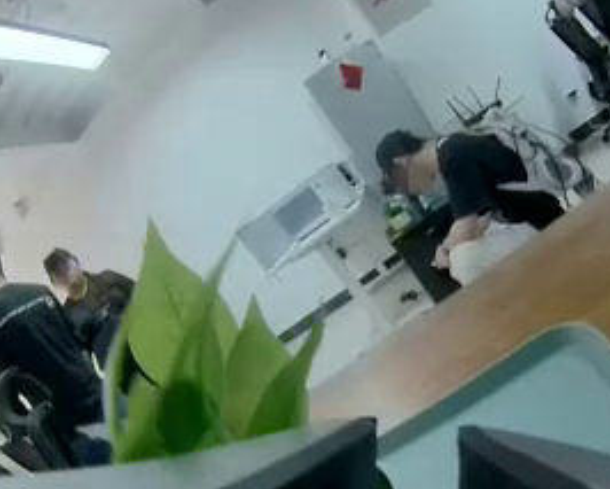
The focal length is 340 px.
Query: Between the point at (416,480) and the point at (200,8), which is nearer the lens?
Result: point at (416,480)
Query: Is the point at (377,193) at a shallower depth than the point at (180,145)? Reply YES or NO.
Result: YES.
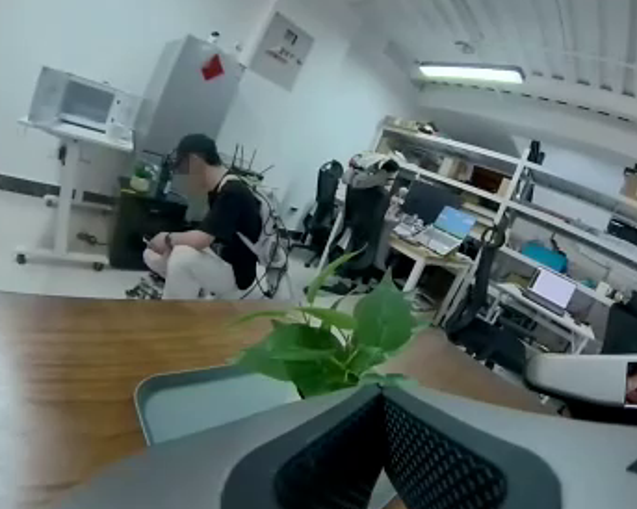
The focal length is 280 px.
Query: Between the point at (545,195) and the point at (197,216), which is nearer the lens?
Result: point at (197,216)
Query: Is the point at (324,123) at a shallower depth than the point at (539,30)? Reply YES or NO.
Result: NO.
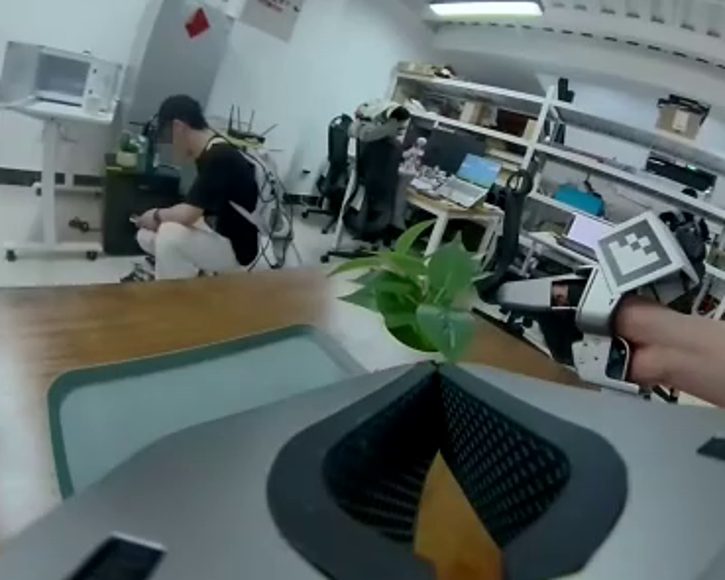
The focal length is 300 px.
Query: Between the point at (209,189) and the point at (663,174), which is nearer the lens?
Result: point at (209,189)
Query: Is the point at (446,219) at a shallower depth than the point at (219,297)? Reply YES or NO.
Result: NO.
